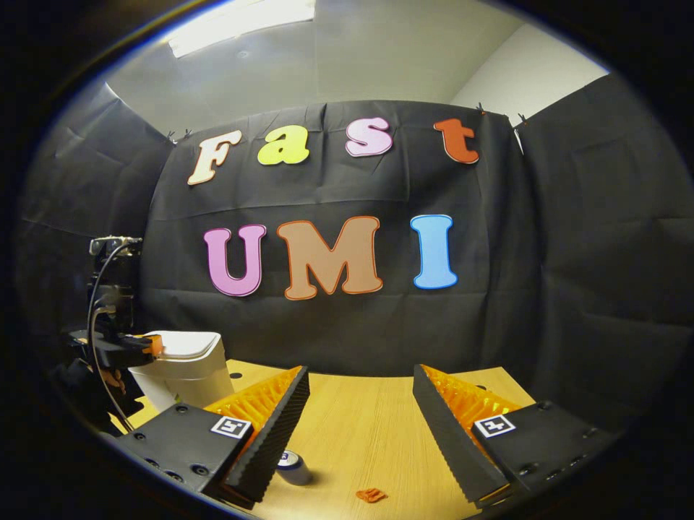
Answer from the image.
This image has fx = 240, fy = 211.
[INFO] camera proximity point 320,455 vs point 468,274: point 320,455
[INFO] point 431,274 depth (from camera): 77 cm
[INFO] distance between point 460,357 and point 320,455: 63 cm
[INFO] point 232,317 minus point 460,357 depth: 12 cm
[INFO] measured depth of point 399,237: 80 cm
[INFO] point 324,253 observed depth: 82 cm
